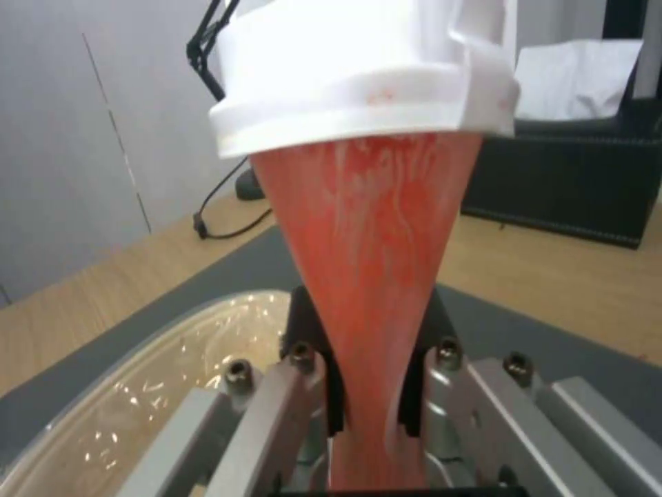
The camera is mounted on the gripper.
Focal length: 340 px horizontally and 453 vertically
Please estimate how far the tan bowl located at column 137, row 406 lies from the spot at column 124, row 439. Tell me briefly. Approximately 18 millimetres.
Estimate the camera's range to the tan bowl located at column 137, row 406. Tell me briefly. 251 millimetres, roughly.
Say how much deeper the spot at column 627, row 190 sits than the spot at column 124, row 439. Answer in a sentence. The spot at column 627, row 190 sits 117 millimetres further back.
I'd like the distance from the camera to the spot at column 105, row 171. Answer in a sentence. The spot at column 105, row 171 sits about 1010 millimetres away.
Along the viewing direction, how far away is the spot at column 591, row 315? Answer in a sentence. I'd estimate 306 millimetres.
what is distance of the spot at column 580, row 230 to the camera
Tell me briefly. About 398 millimetres.
